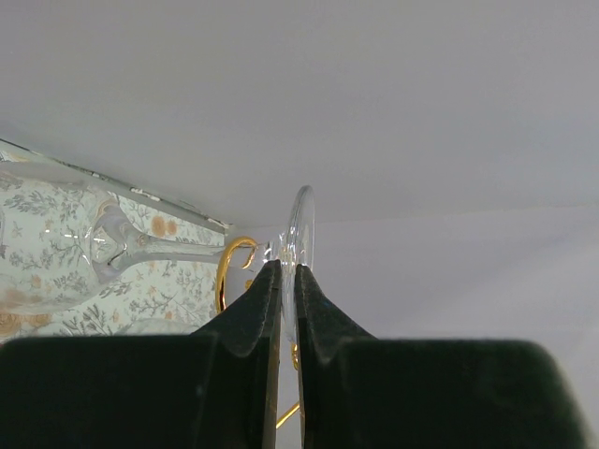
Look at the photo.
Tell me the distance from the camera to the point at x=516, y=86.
roughly 348 millimetres

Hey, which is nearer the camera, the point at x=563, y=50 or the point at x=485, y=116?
the point at x=563, y=50

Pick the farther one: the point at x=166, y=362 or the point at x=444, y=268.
the point at x=444, y=268

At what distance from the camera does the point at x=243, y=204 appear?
roughly 744 millimetres

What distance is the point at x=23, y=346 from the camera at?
roughly 33 millimetres

